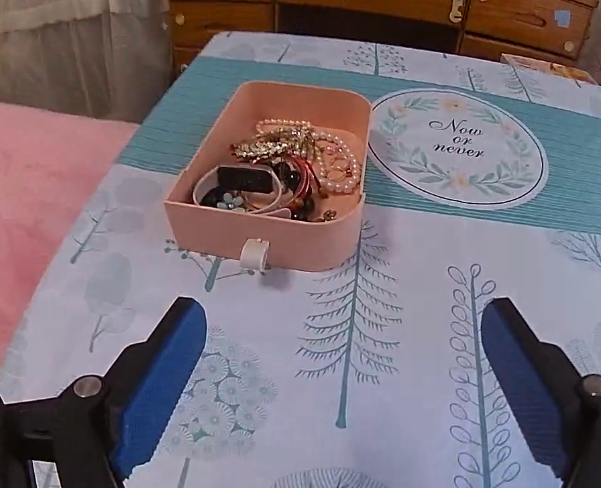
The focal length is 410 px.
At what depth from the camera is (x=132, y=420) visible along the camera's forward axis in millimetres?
77

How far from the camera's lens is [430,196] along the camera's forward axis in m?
0.35

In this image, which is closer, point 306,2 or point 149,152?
point 149,152

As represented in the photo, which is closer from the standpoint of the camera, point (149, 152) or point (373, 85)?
point (149, 152)

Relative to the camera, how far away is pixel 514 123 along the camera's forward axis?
0.43 m

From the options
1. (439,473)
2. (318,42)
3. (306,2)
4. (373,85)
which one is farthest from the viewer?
(306,2)

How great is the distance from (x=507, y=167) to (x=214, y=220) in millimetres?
290

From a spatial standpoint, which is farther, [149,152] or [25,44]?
[25,44]

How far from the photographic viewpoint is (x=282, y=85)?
382 mm

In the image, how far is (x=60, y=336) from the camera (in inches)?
10.14

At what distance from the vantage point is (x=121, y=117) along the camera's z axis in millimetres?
1245

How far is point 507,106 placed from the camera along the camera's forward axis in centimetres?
45.1

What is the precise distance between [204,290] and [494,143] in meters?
0.33

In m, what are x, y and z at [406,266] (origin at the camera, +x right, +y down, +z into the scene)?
(0.078, 0.018, 0.301)

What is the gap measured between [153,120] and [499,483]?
0.45 metres

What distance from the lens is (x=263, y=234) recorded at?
0.28 meters

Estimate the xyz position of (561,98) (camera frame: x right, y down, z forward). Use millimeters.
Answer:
(372, -198, 475)

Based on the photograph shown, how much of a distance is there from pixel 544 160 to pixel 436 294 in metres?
0.23

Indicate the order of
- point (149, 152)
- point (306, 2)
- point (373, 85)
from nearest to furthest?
point (149, 152) → point (373, 85) → point (306, 2)

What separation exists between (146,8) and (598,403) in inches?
53.31

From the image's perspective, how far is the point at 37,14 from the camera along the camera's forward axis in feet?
3.32

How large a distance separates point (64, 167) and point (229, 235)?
0.44m

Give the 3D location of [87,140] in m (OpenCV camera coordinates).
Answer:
(-0.361, -0.159, 0.609)
